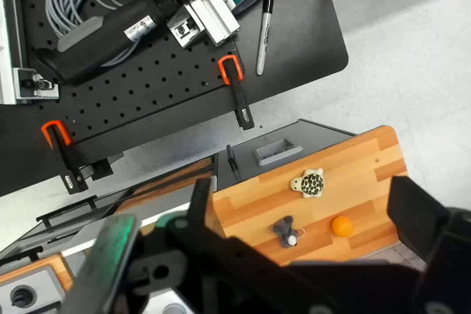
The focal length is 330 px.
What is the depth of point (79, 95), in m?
0.477
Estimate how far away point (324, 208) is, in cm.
67.9
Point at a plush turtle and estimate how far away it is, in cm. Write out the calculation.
Location: (307, 184)
Edge pixels: (290, 184), (324, 182)
Size in the image = sqrt((324 - 290)^2 + (184 - 182)^2) = 34 px
Physical size: about 6.8 cm
Depth = focal length * physical size / size in the image = 330 * 6.8 / 34 = 66.0 cm
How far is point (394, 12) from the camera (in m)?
1.185
